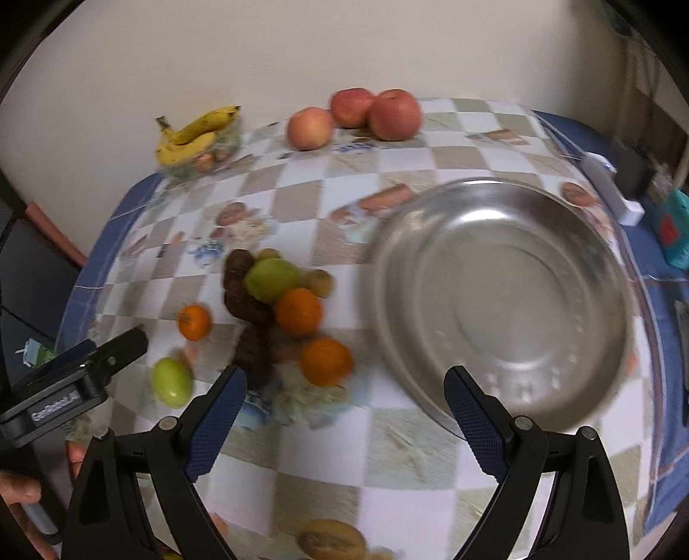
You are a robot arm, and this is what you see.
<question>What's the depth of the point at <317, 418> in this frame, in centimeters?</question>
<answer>18.3 centimeters.</answer>
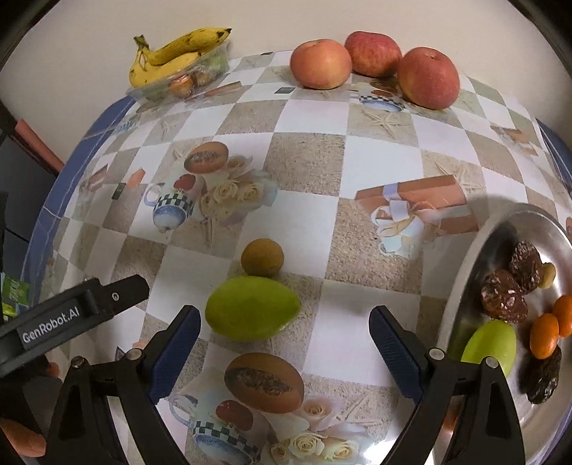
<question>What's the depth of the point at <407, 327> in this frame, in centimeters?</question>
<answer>11.7 centimeters.</answer>
